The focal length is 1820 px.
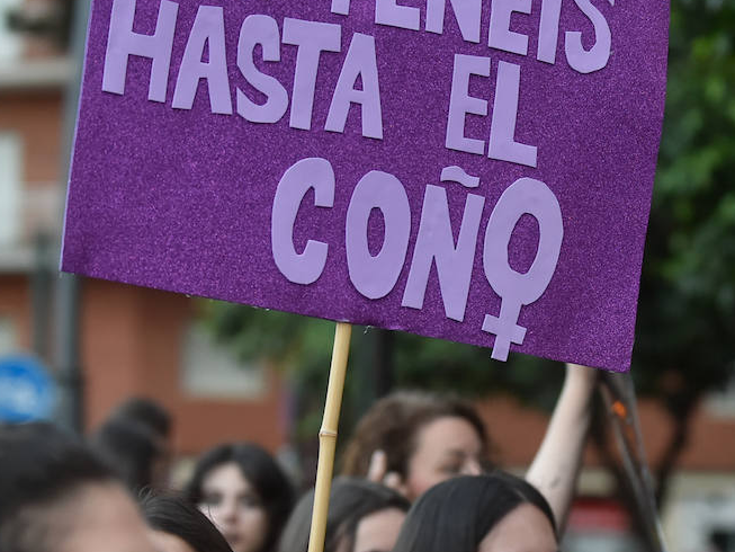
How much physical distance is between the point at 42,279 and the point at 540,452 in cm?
1829

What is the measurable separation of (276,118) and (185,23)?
22 cm

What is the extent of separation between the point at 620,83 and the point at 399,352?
14.8m

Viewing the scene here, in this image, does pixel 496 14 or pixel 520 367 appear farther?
pixel 520 367

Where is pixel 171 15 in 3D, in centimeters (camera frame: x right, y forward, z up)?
(-33, 314, 44)

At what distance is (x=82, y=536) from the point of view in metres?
1.74

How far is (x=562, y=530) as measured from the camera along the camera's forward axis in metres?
4.18

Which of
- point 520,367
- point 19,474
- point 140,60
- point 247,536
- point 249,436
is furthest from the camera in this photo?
point 249,436

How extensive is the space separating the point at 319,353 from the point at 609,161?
15563 mm

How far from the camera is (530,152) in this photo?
3.26 metres

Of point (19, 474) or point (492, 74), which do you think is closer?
point (19, 474)

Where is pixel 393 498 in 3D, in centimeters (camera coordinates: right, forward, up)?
(6, 413, -51)

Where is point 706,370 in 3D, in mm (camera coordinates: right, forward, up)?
(3308, 17625, -917)

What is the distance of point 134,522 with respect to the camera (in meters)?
1.80

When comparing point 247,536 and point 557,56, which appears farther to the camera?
point 247,536

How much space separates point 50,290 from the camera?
3049 cm

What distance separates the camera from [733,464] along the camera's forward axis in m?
36.0

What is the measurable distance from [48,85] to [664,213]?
20.5m

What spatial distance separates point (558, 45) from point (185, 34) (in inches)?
27.0

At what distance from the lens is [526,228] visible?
3260 millimetres

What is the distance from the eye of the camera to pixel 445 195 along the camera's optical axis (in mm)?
3206

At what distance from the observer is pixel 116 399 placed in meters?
32.7

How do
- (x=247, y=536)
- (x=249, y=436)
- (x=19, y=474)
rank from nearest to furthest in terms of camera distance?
(x=19, y=474) < (x=247, y=536) < (x=249, y=436)
